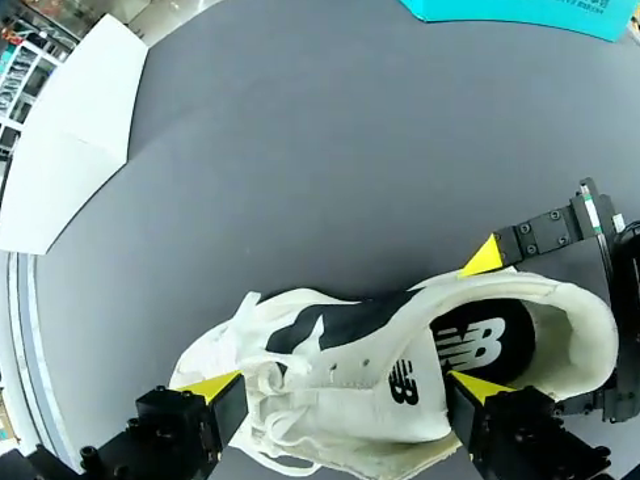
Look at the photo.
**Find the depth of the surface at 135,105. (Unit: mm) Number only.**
332

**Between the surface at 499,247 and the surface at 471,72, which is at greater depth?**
surface at 471,72

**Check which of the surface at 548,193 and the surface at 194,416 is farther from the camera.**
surface at 548,193

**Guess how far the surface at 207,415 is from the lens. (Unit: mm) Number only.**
67

